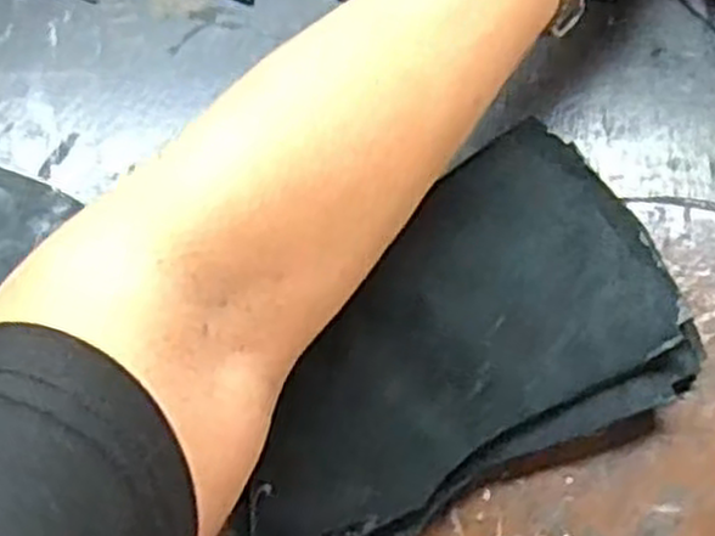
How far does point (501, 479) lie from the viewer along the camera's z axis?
33.8 cm

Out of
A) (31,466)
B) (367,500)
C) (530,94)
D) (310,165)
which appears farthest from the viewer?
(530,94)

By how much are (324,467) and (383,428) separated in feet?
0.08

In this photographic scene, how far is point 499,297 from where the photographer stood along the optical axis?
1.096 feet

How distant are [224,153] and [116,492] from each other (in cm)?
9.1

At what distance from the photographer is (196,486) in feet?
0.76

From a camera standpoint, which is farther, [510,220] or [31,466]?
[510,220]

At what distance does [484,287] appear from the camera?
33.6cm

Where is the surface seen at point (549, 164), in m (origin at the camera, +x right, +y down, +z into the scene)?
(0.074, -0.040, 0.349)

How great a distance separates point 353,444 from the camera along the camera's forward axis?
320 mm

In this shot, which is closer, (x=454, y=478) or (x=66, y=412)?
(x=66, y=412)

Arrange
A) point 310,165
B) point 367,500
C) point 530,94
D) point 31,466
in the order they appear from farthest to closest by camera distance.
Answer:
1. point 530,94
2. point 367,500
3. point 310,165
4. point 31,466

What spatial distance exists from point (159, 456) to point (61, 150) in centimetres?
22.9

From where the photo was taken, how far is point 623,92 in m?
0.40

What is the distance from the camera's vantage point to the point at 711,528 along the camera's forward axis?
326mm

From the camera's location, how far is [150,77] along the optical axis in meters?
0.42

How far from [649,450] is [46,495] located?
22.3cm

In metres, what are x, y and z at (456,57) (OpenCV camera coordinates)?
(0.031, -0.066, 0.282)

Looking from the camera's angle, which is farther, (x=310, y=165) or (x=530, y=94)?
(x=530, y=94)

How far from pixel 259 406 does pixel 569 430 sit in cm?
12.0

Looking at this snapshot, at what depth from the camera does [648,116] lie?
0.39 meters

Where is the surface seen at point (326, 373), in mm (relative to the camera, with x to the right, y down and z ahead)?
(-11, 37, 327)

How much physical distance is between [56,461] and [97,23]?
0.28 m
